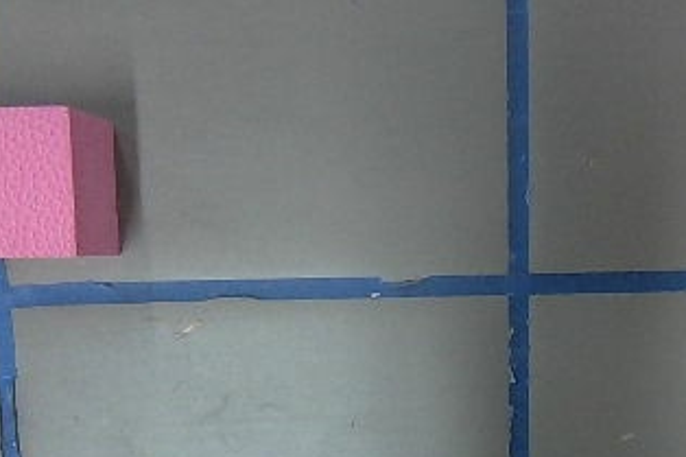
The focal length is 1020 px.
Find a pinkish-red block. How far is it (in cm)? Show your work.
Position in the image: (16, 182)
Opposite edges: (17, 108), (20, 259)
Apparent size = √((20 - 17)² + (259 - 108)²) = 151 px
Physical size ≈ 5.9 cm
Depth = focal length × physical size / apparent size = 1020 × 5.9 / 151 = 39.9 cm
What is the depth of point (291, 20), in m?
0.455
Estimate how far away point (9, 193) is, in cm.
40.5
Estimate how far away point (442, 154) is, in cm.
46.5
